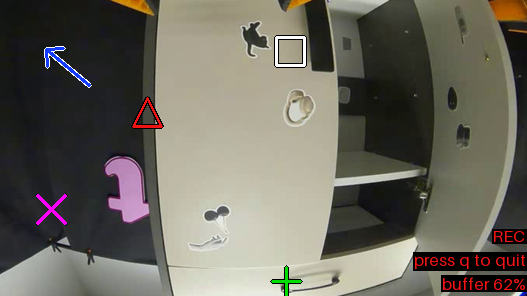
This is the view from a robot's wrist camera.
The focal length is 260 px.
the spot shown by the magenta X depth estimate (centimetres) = 69.8
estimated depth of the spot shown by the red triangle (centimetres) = 29.4
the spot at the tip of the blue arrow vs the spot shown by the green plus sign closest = spot shown by the green plus sign
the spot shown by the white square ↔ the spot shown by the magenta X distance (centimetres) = 106.1
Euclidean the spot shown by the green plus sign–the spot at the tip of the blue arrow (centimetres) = 106.3
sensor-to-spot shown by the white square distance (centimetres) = 30.7
